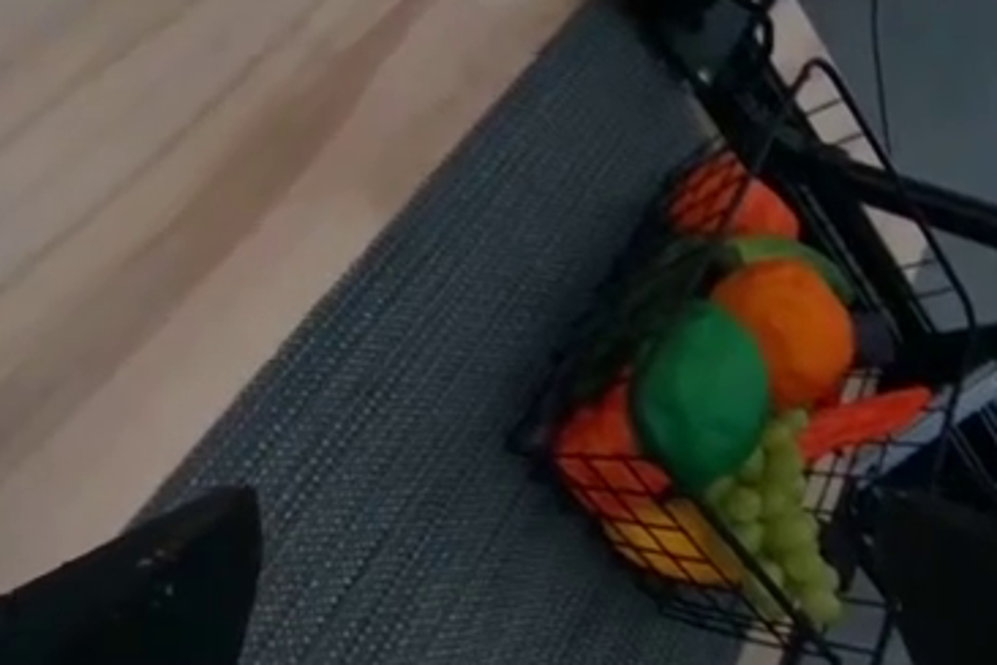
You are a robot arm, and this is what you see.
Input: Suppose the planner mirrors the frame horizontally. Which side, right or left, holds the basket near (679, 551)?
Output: Left
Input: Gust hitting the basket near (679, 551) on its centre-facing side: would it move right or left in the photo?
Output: Right
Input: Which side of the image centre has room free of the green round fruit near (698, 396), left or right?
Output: Left
